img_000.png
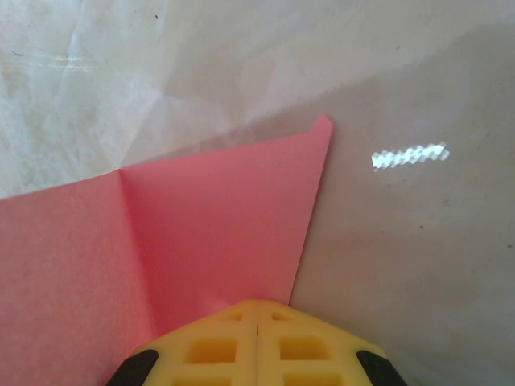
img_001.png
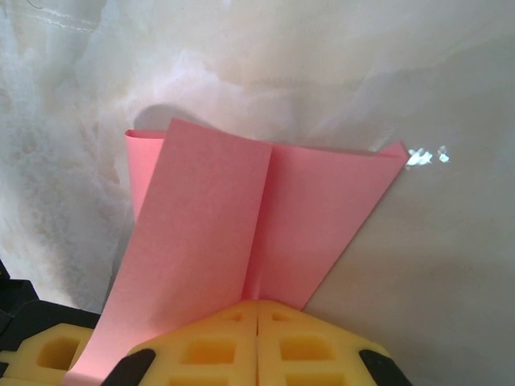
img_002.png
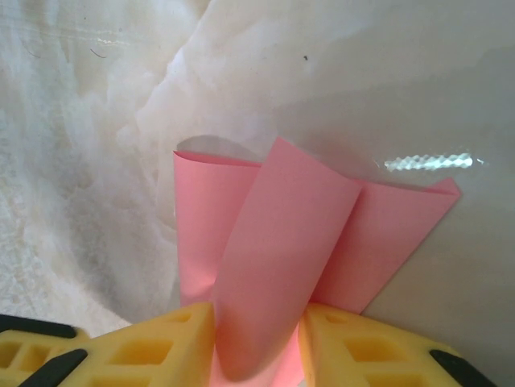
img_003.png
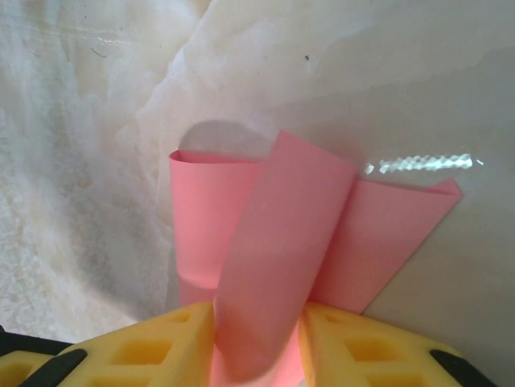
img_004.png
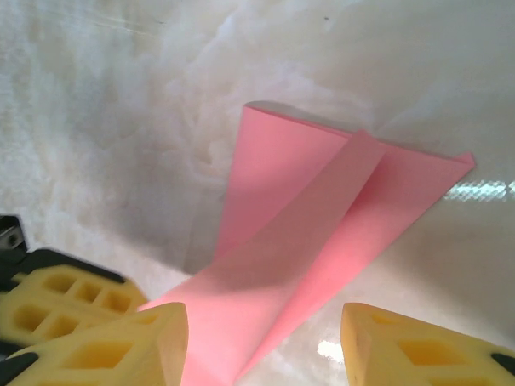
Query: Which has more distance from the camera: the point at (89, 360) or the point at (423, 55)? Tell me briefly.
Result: The point at (423, 55) is the more distant one.
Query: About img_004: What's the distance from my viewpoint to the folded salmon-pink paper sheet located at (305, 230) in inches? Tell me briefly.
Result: 4.3 inches, roughly.
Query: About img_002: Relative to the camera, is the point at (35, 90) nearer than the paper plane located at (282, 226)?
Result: no
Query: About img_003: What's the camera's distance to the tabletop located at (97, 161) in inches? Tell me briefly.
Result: Roughly 6.0 inches from the viewpoint.
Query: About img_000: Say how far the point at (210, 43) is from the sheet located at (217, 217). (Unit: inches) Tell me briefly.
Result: Roughly 1.8 inches.
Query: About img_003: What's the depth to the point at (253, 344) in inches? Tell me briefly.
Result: Around 3.4 inches.
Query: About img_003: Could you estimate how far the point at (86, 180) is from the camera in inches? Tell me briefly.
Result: About 6.4 inches from the camera.
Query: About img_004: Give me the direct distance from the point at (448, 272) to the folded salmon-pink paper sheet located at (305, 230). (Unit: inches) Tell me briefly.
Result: About 1.7 inches apart.
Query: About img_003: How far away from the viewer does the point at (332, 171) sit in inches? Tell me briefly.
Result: Close to 2.9 inches.
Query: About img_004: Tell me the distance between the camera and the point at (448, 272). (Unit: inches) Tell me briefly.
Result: Somewhere near 3.8 inches.
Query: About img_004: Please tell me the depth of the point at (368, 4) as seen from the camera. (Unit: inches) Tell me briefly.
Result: It's roughly 4.0 inches from the lens.
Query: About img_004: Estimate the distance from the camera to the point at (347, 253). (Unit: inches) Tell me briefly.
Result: Depth: 4.6 inches.
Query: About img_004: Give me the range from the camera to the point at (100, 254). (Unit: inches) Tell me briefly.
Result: Roughly 9.7 inches.
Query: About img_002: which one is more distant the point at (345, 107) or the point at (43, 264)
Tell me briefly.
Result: That's the point at (43, 264).
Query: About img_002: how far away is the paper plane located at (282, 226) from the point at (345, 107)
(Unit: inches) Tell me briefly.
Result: That's roughly 1.2 inches.
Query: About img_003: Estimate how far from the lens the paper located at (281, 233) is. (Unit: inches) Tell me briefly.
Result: Roughly 3.1 inches.
